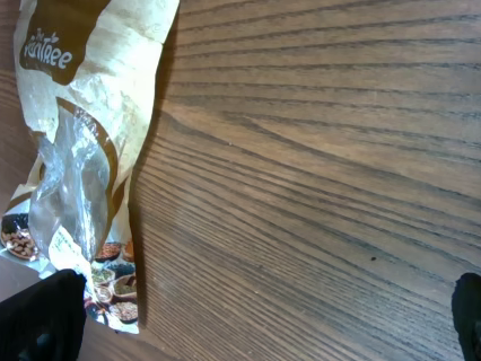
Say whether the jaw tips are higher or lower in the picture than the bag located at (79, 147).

lower

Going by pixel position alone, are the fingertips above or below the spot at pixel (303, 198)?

below

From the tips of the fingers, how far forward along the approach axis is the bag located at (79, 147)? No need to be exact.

4 in

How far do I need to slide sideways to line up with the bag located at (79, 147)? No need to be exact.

left: 4 in

